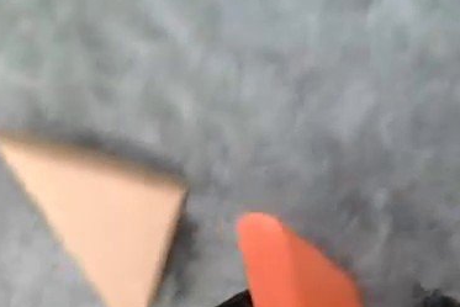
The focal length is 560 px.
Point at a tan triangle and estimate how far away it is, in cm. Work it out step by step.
Location: (93, 218)
Edges: (61, 239), (160, 169)
Apparent size = √((160 - 61)² + (239 - 169)²) = 121 px
Actual size ≈ 2.3 cm
Depth = focal length × actual size / apparent size = 560 × 2.3 / 121 = 10.6 cm
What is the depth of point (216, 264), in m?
0.118
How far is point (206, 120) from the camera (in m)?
0.105
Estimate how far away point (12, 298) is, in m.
0.121
